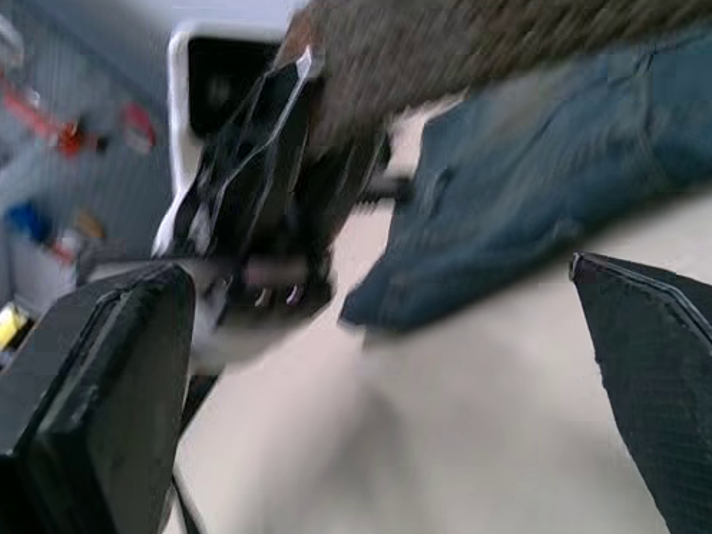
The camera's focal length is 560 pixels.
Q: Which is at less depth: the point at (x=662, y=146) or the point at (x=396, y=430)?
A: Of the point at (x=662, y=146) and the point at (x=396, y=430), nearest the camera position is the point at (x=662, y=146).
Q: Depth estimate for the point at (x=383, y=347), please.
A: From where the picture was taken, the point at (x=383, y=347) is about 405 mm away.
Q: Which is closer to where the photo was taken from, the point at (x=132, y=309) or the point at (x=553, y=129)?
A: Between the point at (x=132, y=309) and the point at (x=553, y=129), the one more in the foreground is the point at (x=132, y=309).
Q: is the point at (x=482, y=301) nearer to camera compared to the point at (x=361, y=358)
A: Yes.
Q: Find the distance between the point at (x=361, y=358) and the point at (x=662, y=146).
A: From the point at (x=361, y=358) to the point at (x=662, y=146) it is 255 mm.
